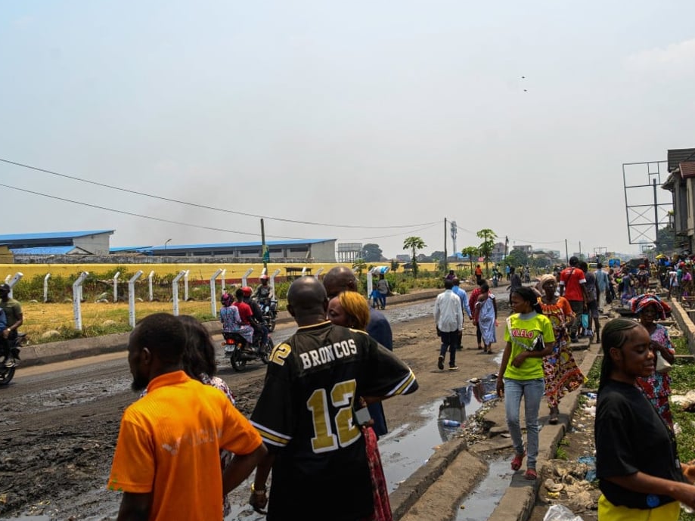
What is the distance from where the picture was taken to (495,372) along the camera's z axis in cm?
1286

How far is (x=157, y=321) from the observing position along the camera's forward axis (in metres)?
2.78

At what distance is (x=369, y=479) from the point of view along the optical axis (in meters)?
3.34

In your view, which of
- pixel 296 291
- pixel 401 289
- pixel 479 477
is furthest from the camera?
pixel 401 289

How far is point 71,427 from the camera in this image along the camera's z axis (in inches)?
354

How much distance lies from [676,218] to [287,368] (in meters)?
49.2

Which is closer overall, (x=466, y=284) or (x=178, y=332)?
(x=178, y=332)

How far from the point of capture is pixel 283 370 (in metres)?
3.11

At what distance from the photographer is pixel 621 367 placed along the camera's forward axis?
312 cm

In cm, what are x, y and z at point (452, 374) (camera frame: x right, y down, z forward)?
(193, 210, 1272)

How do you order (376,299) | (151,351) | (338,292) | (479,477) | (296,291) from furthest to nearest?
(376,299)
(479,477)
(338,292)
(296,291)
(151,351)

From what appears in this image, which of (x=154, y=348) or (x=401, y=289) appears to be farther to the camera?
(x=401, y=289)

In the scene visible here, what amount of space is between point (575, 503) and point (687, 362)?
25.7 ft

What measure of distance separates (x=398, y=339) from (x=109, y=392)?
8845mm

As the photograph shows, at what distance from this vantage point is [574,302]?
46.9 ft

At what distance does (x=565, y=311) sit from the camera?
9524 millimetres

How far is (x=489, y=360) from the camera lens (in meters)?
14.4

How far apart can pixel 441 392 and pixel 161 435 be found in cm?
909

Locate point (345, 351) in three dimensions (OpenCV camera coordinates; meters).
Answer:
(-0.01, 0.42, 3.25)

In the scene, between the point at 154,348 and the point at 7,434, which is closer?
the point at 154,348

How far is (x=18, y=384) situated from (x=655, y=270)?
160 ft

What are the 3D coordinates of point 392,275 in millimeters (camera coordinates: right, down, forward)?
(3569, 1212, 55315)

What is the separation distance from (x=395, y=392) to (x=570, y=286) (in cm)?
1118
